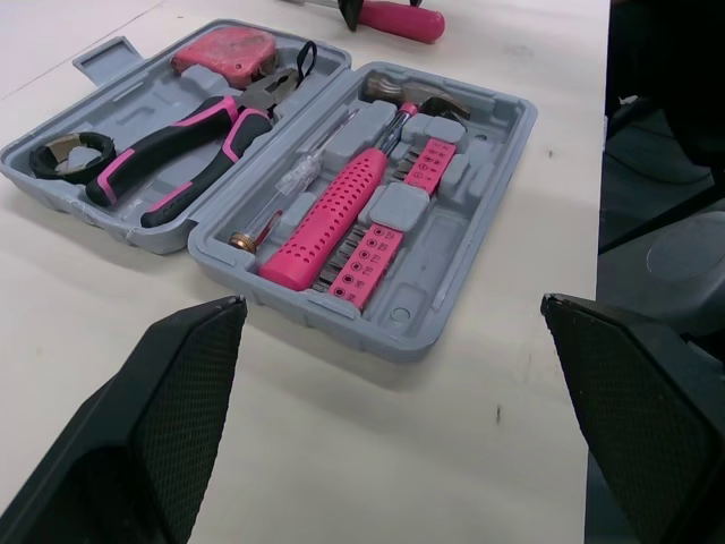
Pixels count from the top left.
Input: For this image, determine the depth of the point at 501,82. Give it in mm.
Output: 328 mm.
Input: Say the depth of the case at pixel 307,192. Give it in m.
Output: 0.232 m.
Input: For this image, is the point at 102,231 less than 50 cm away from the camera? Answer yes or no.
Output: Yes.
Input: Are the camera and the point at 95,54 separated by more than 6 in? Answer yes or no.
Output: Yes.
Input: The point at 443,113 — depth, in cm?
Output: 27.7 cm.
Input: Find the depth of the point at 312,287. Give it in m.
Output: 0.189 m.
